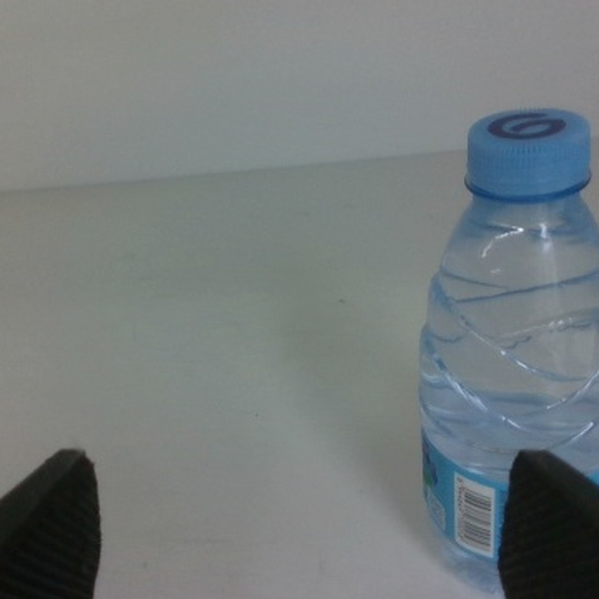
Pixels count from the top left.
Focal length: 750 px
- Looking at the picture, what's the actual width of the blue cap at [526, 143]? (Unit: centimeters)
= 2.9
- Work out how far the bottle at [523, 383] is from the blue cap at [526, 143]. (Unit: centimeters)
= 6.7
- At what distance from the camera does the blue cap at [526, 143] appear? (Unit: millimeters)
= 187
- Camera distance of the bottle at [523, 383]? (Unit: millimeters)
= 210
